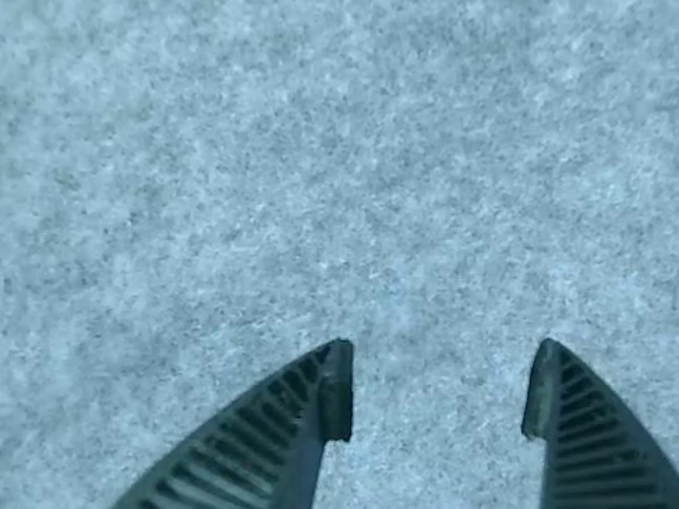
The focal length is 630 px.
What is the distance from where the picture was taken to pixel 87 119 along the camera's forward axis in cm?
17.1

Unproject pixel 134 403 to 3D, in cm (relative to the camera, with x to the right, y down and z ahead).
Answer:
(-5.6, 4.1, 18.0)

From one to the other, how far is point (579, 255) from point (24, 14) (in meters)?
0.156

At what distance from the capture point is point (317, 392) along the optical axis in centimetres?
11.0

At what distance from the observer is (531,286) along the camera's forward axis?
0.527 feet

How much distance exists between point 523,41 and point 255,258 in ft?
0.290

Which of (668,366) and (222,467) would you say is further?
(668,366)

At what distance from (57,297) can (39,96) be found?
5.3 cm

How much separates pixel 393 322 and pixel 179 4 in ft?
0.324

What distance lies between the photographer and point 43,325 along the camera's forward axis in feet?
0.593

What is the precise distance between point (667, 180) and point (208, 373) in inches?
5.14

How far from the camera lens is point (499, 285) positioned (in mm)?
162

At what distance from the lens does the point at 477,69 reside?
0.154m

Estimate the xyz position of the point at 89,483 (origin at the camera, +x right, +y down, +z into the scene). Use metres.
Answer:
(-0.070, 0.064, 0.186)

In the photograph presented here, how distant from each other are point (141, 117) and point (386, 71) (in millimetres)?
65

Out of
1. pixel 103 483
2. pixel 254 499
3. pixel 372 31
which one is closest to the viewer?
pixel 254 499

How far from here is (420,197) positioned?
161mm

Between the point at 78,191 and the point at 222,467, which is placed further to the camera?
the point at 78,191

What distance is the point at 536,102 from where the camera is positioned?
0.154 metres

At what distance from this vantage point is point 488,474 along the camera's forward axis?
168 millimetres

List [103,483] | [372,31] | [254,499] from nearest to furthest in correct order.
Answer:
[254,499] < [372,31] < [103,483]

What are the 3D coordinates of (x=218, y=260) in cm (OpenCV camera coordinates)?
(-3.2, 0.1, 17.1)

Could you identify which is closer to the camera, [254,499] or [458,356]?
[254,499]
